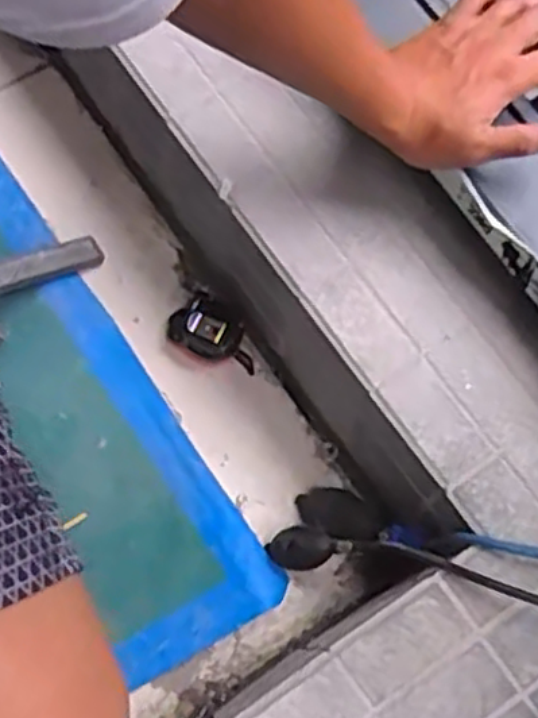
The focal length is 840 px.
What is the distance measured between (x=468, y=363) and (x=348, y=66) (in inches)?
10.52

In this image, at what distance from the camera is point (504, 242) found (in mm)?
667

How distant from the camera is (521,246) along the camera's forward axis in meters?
0.656

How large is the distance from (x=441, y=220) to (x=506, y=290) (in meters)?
0.082

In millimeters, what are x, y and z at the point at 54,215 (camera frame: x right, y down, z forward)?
(-222, -146, 878)

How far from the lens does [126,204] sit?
2.933 feet

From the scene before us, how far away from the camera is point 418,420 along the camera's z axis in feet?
2.173

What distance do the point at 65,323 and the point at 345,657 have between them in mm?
427

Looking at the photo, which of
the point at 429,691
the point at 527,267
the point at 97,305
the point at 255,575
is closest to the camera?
the point at 429,691

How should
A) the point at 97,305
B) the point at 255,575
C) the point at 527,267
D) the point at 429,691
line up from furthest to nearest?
the point at 97,305
the point at 255,575
the point at 527,267
the point at 429,691

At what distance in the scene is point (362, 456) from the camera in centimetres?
76.7

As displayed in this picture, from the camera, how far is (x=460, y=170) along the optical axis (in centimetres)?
66.8

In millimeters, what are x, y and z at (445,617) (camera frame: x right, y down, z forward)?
(131, 192, 609)

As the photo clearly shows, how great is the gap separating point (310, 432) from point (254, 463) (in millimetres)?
63

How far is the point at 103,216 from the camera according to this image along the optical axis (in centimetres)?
88.4

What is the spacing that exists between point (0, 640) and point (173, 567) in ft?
1.193

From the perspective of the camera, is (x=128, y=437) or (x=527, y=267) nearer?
(x=527, y=267)

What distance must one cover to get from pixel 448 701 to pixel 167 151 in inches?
20.60

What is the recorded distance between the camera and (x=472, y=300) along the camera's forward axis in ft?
2.305

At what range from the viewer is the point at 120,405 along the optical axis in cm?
80.9

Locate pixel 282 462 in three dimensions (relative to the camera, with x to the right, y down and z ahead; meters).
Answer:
(0.013, 0.101, 0.808)

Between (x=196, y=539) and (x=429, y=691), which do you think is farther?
(x=196, y=539)

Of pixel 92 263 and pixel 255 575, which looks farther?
pixel 92 263
